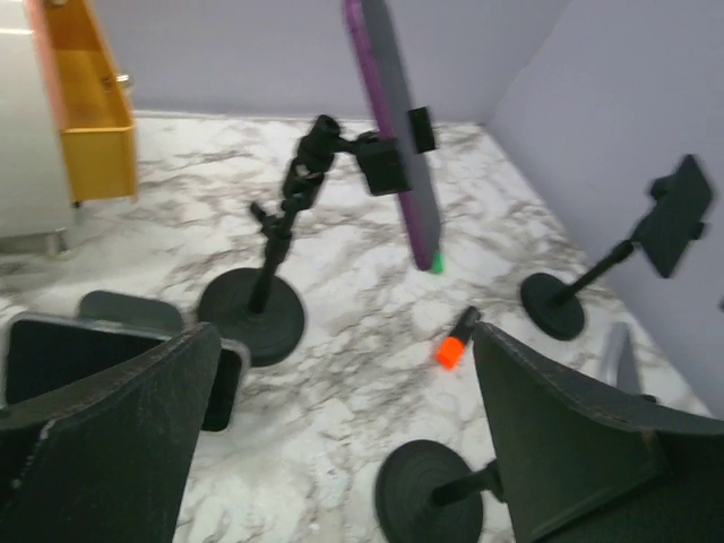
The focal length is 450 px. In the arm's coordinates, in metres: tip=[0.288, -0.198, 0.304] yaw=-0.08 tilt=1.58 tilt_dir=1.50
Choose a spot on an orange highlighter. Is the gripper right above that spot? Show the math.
Orange highlighter: pixel (450, 351)
Where the gripper would land: (223, 519)
Gap right in the image ≈ 0.219 m
Gap up in the image ≈ 0.191 m
Image right, in the arm's axes = (cos(yaw), sin(yaw)) = (cos(-0.08), sin(-0.08)) = (0.997, -0.080)
Image up, in the arm's axes = (-sin(yaw), cos(yaw)) = (0.080, 0.997)
Move = gap right × image right + gap up × image up = 0.219 × (0.997, -0.080) + 0.191 × (0.080, 0.997) = (0.234, 0.173) m
New position = tip + move = (0.288, -0.198) + (0.234, 0.173) = (0.522, -0.025) m
Length of the move = √(0.234² + 0.173²) = 0.291 m
Lined up (within 0.02 m)? 0.291 ≥ 0.02, so no
